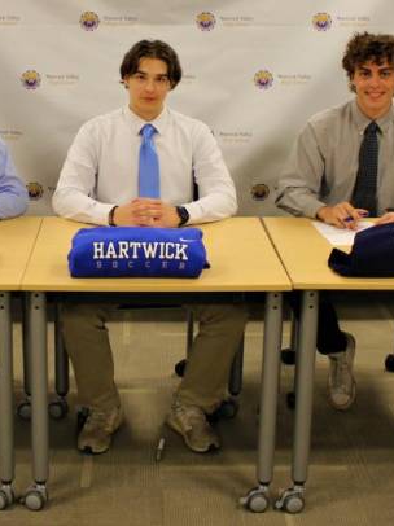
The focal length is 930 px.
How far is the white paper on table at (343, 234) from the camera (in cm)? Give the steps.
Edges: (313, 226), (374, 224)
Actual size ≈ 17.5 cm
Size in pixels = √((374 - 313)² + (226 - 224)²) = 61 px
Distance from the camera = focal length × actual size / size in pixels = 930 × 17.5 / 61 = 266.8 cm
